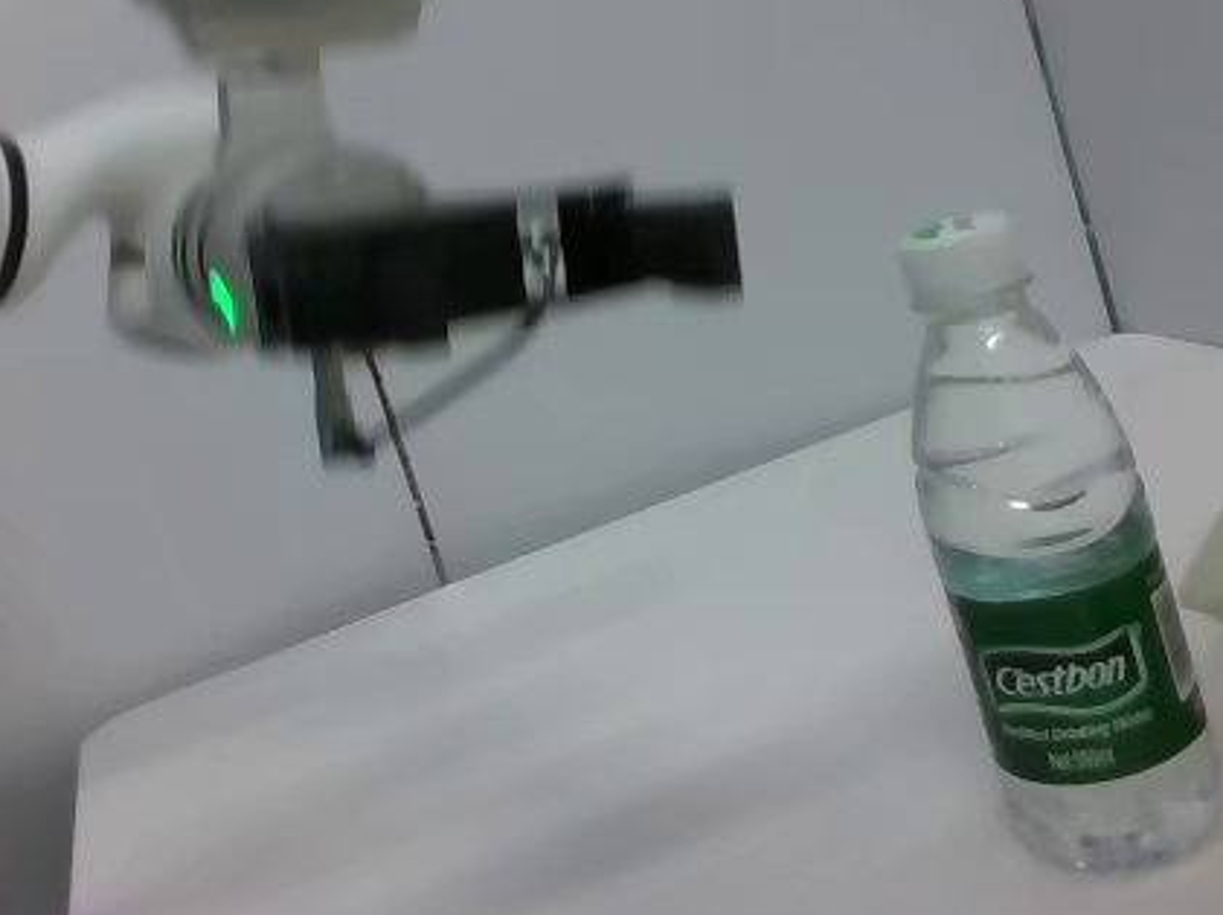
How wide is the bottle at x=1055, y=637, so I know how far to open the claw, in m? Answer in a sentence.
In reality, the bottle at x=1055, y=637 is 0.058 m wide.

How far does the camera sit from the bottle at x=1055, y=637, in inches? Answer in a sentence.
Measured from the camera, the bottle at x=1055, y=637 is 18.1 in away.

